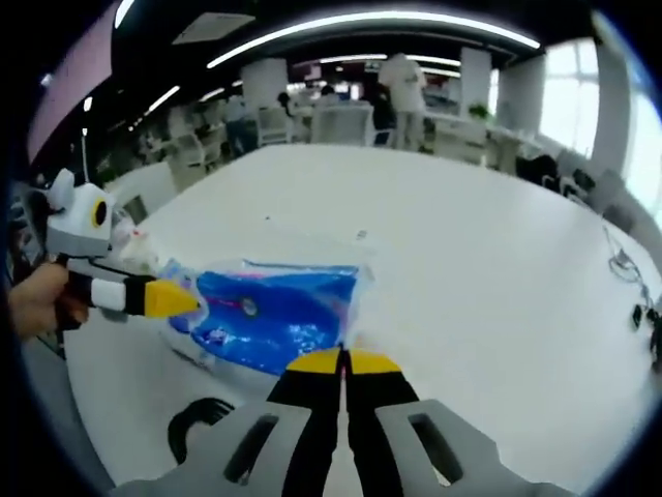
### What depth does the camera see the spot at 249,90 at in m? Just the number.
3.50

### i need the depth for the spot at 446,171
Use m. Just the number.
0.60

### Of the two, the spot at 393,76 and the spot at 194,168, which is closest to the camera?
spot at 393,76

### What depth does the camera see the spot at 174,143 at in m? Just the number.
3.42

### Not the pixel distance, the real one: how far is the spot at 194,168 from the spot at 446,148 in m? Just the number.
3.54

